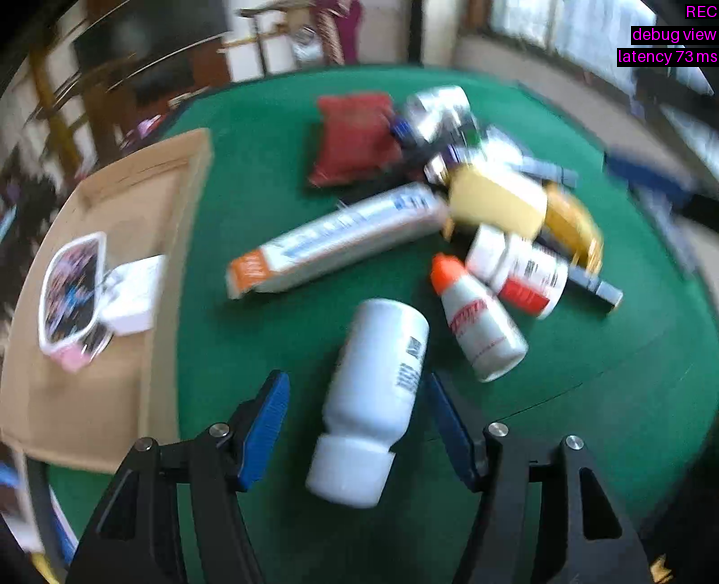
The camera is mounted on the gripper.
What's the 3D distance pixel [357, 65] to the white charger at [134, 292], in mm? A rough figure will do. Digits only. 651
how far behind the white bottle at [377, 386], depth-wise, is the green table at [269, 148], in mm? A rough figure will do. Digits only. 152
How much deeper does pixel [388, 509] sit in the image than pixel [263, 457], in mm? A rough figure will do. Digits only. 25
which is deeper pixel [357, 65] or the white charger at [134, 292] pixel [357, 65]
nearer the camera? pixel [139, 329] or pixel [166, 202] pixel [139, 329]
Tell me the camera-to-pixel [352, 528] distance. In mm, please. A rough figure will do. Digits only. 97
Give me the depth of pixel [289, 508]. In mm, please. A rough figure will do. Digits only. 101
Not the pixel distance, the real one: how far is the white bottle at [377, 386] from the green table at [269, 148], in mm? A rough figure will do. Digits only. 265
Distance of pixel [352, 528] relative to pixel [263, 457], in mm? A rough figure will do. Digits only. 65
